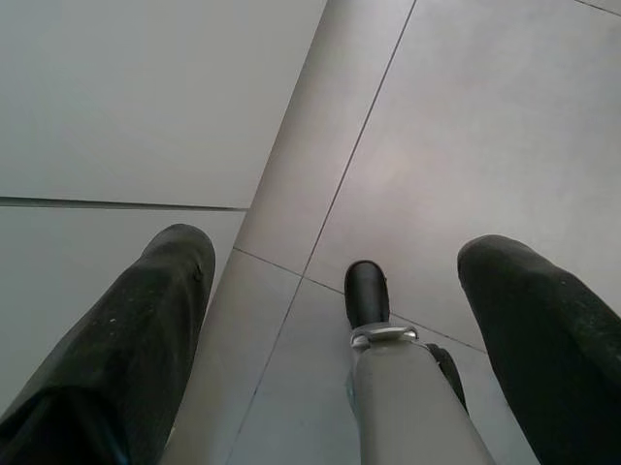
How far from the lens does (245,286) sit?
2.207 feet

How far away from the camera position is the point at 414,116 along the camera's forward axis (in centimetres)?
63.7

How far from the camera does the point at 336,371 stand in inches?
26.10

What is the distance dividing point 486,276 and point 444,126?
1.956 feet

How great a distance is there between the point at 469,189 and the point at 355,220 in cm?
18.9

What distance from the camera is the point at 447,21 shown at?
24.57 inches

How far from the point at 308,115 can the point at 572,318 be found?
2.048ft

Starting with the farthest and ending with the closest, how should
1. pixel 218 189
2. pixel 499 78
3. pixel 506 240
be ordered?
pixel 499 78 → pixel 218 189 → pixel 506 240

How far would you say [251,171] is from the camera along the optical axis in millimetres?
539

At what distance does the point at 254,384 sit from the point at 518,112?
0.619 meters

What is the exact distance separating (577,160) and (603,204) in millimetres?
80

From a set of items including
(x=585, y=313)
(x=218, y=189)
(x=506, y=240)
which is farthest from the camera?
(x=218, y=189)

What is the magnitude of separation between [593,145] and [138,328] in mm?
734

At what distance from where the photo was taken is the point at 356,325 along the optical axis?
0.626 metres

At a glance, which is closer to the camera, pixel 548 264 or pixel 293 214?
pixel 548 264

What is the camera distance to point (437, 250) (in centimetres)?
64.7

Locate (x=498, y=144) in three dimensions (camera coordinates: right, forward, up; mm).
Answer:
(293, 627, 138)

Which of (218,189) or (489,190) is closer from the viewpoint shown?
(218,189)

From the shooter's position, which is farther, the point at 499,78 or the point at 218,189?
the point at 499,78

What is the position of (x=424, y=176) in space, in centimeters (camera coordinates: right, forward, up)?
(17.9, 64.2, 8.9)

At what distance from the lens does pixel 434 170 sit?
0.640m

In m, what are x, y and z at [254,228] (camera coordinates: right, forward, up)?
(-0.100, 0.668, 0.006)

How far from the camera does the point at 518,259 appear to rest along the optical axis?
0.277 feet
